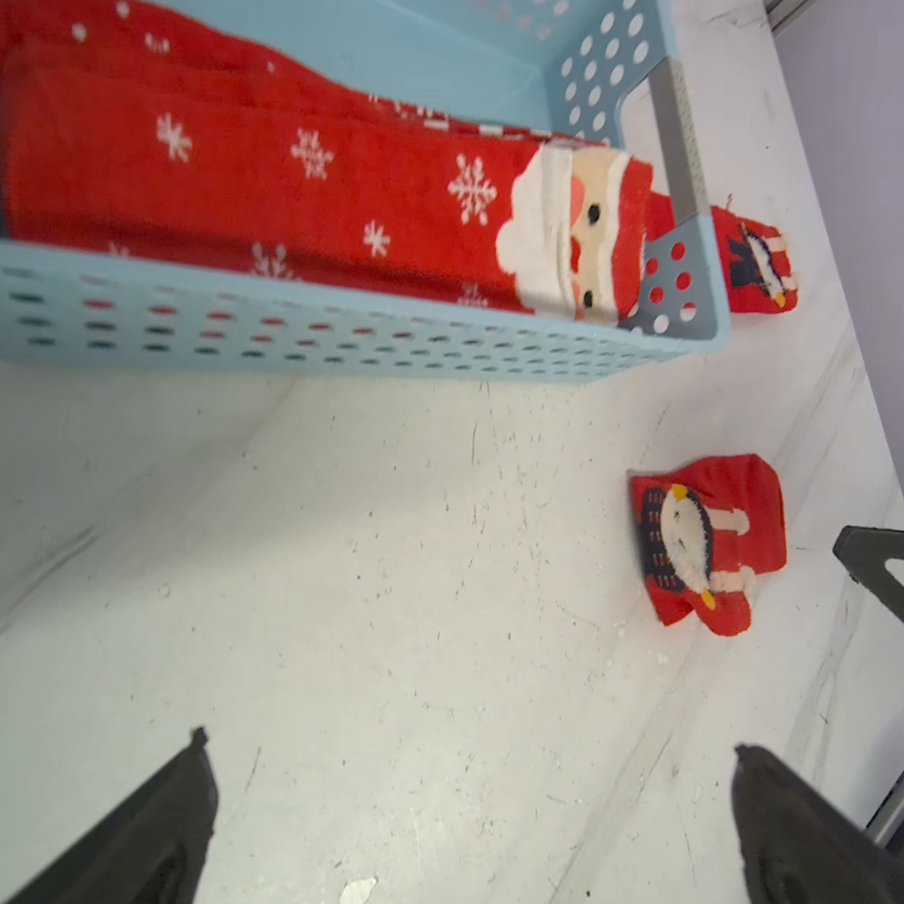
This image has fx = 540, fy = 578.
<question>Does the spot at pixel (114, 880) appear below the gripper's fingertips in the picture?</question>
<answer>yes</answer>
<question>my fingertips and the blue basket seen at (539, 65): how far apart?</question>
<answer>approx. 37.1 cm</answer>
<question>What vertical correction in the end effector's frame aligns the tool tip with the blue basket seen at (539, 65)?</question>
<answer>14.8 cm up</answer>
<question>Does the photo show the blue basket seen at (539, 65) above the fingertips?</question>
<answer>yes</answer>
